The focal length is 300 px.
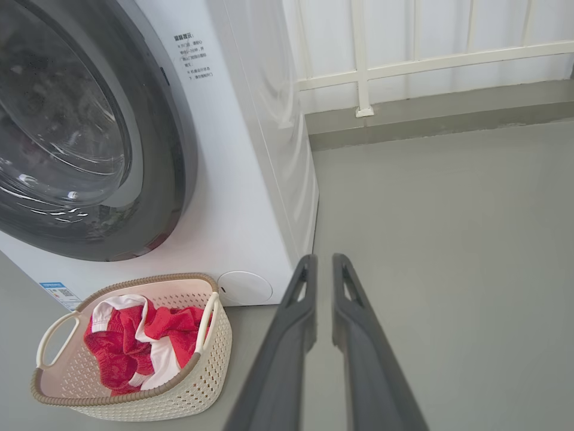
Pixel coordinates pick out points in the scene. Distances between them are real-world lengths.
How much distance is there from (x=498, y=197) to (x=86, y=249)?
855mm

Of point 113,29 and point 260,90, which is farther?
point 260,90

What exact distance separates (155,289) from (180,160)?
310mm

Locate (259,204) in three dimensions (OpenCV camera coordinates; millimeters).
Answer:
(-38, -15, 417)

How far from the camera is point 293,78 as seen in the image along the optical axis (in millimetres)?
623

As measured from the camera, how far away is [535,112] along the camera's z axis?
86.4cm

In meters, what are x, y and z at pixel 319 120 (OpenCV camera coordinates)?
(0.120, -0.345, 1.060)

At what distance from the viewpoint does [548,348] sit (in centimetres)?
38.3

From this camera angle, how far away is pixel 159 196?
397mm

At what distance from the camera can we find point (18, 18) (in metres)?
0.318

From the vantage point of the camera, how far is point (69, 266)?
58.4 centimetres

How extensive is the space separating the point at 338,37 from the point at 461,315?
885 mm

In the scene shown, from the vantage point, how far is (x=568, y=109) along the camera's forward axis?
83.4 cm

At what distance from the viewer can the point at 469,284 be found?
1.656 ft

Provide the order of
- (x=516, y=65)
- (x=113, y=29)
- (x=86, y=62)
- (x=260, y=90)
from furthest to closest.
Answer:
(x=516, y=65) > (x=260, y=90) > (x=86, y=62) > (x=113, y=29)

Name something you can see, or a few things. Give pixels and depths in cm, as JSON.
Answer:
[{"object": "white railing", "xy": [470, 53], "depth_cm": 88.5}, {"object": "small round cap", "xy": [244, 288], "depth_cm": 54.6}]

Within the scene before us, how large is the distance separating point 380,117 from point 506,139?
1.333 feet

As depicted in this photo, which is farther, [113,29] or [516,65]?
[516,65]
